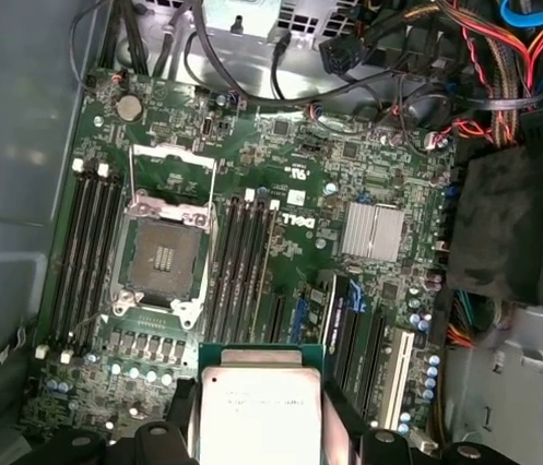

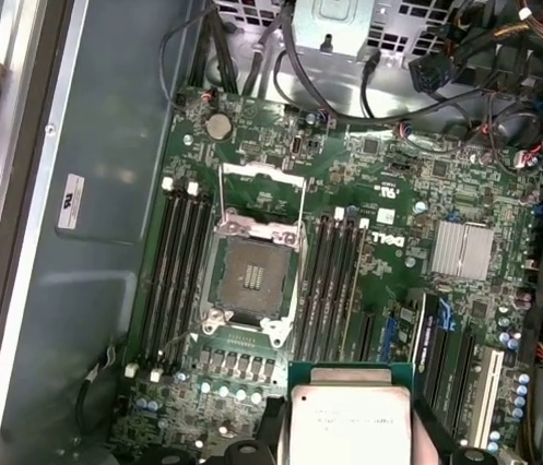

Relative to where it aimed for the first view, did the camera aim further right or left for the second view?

left

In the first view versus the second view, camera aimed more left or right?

right

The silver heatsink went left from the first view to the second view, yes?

no

